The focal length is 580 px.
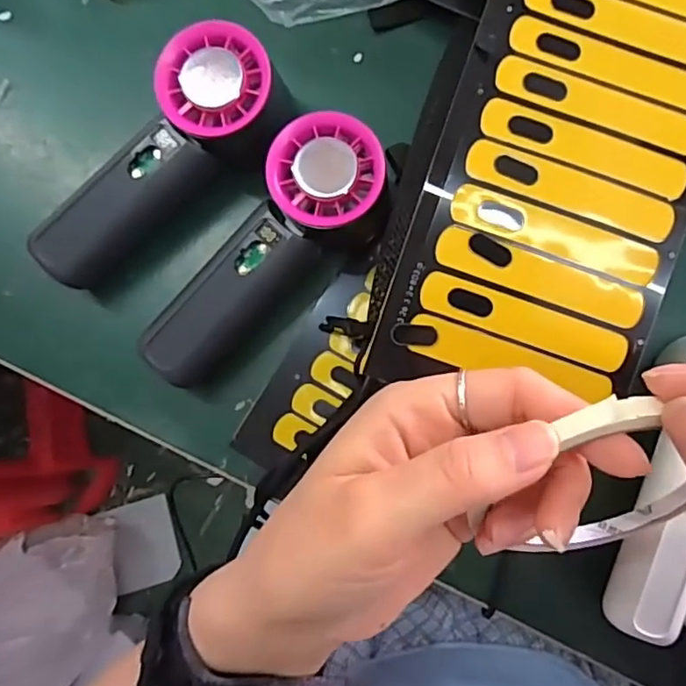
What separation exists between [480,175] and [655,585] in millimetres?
212

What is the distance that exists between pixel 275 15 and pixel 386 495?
266mm

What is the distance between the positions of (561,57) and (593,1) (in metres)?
0.03

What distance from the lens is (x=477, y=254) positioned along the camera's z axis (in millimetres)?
238

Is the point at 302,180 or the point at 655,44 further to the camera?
the point at 302,180

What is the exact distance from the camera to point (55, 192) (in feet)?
1.19

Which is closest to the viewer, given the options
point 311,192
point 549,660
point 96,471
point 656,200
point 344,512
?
point 344,512

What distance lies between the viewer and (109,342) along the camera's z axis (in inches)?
13.79

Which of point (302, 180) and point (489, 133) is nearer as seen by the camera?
point (489, 133)

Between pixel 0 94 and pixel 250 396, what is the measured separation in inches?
9.03

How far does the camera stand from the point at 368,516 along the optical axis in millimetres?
149

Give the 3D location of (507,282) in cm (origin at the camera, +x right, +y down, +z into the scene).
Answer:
(7.3, -2.6, 23.6)

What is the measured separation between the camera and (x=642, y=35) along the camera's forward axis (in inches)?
9.07

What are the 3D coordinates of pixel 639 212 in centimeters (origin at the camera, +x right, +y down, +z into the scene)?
(12.9, -5.6, 22.8)

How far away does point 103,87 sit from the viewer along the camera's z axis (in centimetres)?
37.3

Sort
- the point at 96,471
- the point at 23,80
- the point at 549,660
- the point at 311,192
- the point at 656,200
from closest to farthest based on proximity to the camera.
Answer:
the point at 656,200 → the point at 311,192 → the point at 549,660 → the point at 23,80 → the point at 96,471

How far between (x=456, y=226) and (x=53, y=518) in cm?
96.7

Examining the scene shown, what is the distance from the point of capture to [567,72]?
23.3cm

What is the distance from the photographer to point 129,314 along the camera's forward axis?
0.35 m

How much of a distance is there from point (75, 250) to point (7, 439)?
937 millimetres

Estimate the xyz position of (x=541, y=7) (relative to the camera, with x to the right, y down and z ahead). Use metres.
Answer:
(0.088, -0.146, 0.236)

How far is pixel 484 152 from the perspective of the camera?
23.7cm

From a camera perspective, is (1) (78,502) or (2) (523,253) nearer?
(2) (523,253)
